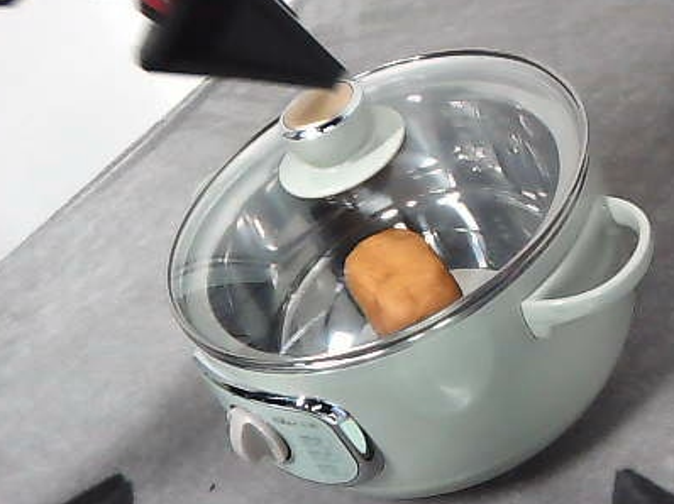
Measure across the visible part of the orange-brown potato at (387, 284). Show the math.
Physical size ≈ 5.0 cm
Edges: (359, 303), (434, 253)
Apparent size = √((434 − 359)² + (303 − 253)²) = 90 px
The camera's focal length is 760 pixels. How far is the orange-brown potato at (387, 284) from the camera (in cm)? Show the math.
Depth = focal length × physical size ÷ apparent size = 760 × 5.0 ÷ 90 = 42.2 cm
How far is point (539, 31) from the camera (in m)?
0.71
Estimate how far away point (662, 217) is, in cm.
50.0
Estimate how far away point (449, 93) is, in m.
0.46
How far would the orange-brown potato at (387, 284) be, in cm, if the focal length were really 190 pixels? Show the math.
Depth = focal length × physical size ÷ apparent size = 190 × 5.0 ÷ 90 = 10.6 cm
